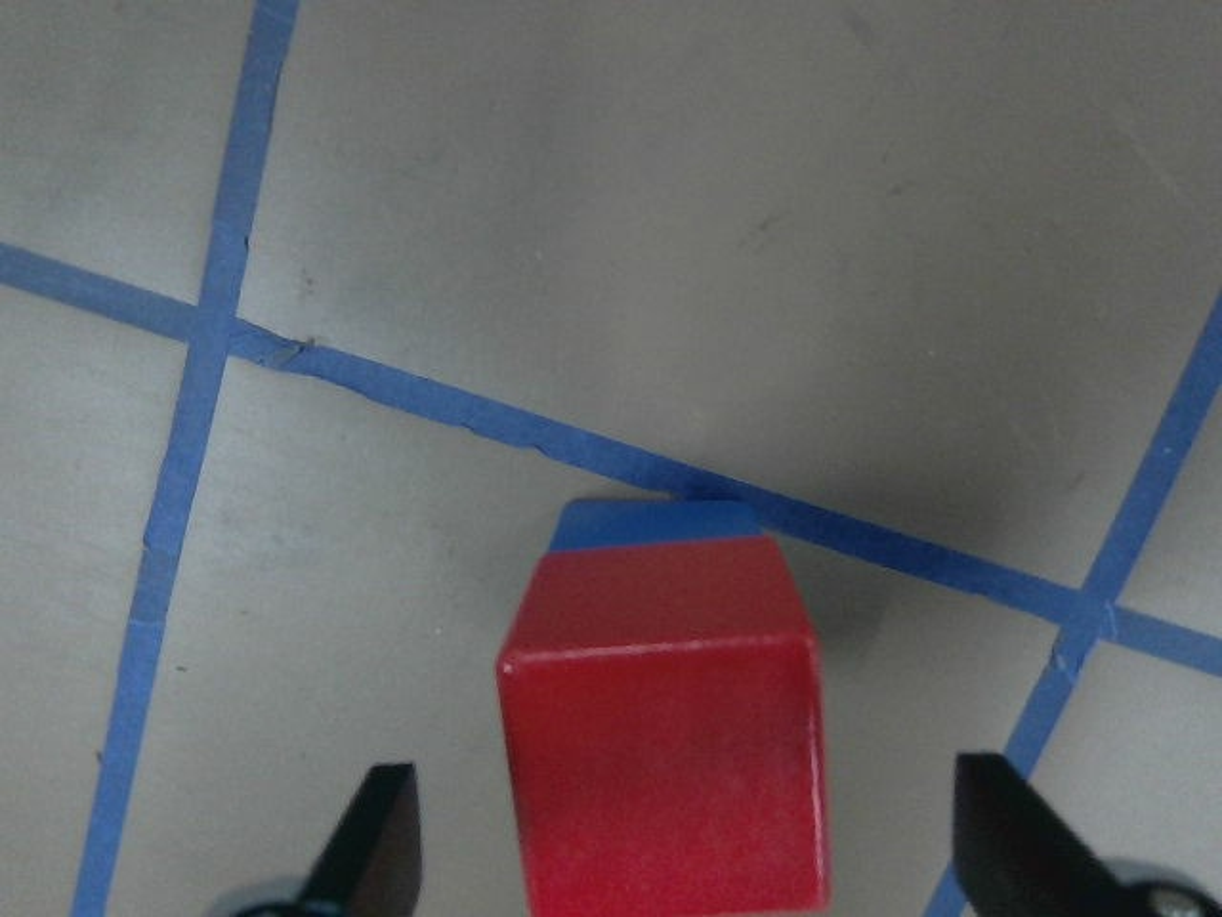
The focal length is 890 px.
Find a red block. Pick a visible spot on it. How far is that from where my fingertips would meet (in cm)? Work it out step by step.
Where the fingertips would meet: pixel (680, 778), depth ≈ 16.0 cm
Red block: pixel (659, 667), depth ≈ 13.7 cm
Forward = object depth - fingertip depth = 13.7 - 16.0 = -2.3 cm
Right of the fingertips ≈ -0.5 cm
Down from the fingertips ≈ -2.5 cm
Distance = √(forward² + right² + down²) = √((-2.3)² + (-0.5)² + (-2.5)²) = 3.4 cm
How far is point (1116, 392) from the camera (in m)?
0.216
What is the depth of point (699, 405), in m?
0.222
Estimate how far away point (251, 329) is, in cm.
22.3
